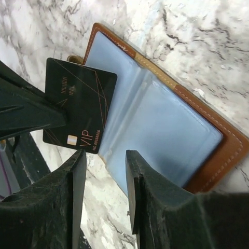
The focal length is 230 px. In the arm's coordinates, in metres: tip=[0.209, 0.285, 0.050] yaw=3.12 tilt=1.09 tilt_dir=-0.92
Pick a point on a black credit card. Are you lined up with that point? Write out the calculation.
Black credit card: at (79, 106)
Where the gripper would land if lowered vertically: (142, 146)
Offset right in the picture ~ -0.048 m
Offset up in the picture ~ 0.030 m
Picture right, in the arm's axes = (cos(yaw), sin(yaw)) = (cos(3.12), sin(3.12)) = (-1.000, 0.022)
Picture up, in the arm's axes = (-sin(yaw), cos(yaw)) = (-0.022, -1.000)
Move = offset right * picture right + offset up * picture up = -0.048 * (-1.000, 0.022) + 0.030 * (-0.022, -1.000) = (0.047, -0.031) m
Goal = tip + move = (0.209, 0.285) + (0.047, -0.031) = (0.256, 0.254) m
Distance to move = sqrt(0.047**2 + (-0.031)**2) = 0.056 m
Lined up (within 0.02 m)? 0.056 >= 0.02, so no
